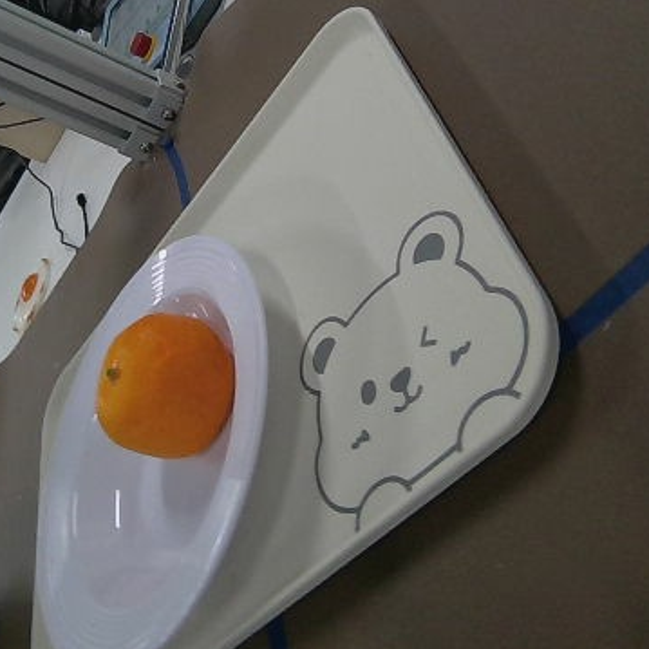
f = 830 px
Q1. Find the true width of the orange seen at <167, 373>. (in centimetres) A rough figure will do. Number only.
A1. 7

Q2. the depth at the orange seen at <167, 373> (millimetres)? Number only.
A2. 409

